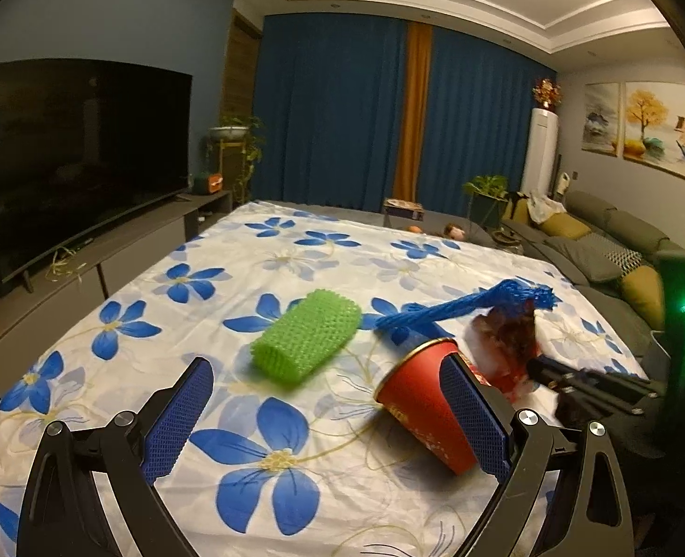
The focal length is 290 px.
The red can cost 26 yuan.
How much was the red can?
The red can cost 26 yuan.
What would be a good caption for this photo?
Robot grippers work among a few colourful items in a living room.
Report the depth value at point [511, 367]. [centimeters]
19 cm
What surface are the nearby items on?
They are on a white cloth printed with blue flowers.
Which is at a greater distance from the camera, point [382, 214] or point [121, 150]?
Point [382, 214]
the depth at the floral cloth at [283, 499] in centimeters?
13 cm
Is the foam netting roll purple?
No, the netting roll is green.
